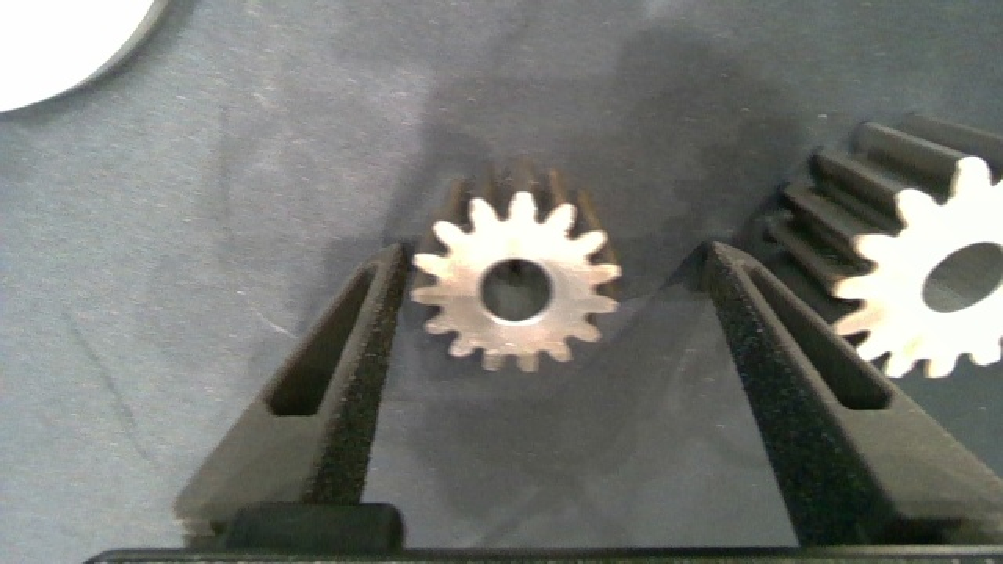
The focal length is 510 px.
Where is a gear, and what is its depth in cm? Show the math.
Position in the image: (517, 240)
Endpoints: (437, 277), (601, 284)
Span in the image = √((601 - 437)² + (284 - 277)²) = 164 px
Physical span ≈ 3.2 cm
Depth = focal length × physical span / span in the image = 510 × 3.2 / 164 = 10.0 cm
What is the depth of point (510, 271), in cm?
10.8
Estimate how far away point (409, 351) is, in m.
0.140
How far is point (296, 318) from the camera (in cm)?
13.5
